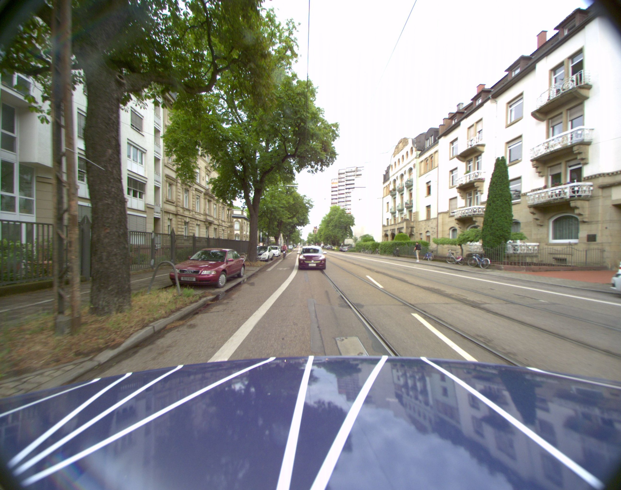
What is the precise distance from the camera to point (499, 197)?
47.1ft

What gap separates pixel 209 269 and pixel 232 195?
8.44m

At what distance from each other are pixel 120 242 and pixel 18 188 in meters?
13.1

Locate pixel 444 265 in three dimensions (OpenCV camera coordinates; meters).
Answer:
(10.10, 1.40, 16.64)

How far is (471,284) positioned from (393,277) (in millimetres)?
3179

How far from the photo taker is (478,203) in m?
23.0

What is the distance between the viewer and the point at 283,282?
966 cm

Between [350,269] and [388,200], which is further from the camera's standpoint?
[388,200]

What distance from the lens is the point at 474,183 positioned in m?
21.9

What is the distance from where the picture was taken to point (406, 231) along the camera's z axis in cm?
3390

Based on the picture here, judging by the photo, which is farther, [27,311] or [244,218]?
[244,218]

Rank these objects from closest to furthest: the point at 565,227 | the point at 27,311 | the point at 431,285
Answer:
1. the point at 27,311
2. the point at 431,285
3. the point at 565,227

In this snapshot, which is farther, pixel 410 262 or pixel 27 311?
pixel 410 262

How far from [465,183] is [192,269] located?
2622 centimetres

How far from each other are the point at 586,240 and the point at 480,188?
9434mm

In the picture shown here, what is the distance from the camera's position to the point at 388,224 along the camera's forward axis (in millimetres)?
45635

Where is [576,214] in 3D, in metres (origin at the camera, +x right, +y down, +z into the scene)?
(16.79, -2.12, 13.83)

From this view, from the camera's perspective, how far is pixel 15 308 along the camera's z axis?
16.8ft

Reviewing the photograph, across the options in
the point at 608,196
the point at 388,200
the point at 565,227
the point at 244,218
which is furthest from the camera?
the point at 244,218

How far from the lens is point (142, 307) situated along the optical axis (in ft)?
16.0

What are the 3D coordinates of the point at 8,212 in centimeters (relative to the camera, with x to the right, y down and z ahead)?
(-1505, -173, 1080)

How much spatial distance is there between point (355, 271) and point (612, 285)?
913 cm

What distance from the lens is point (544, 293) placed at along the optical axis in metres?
7.80
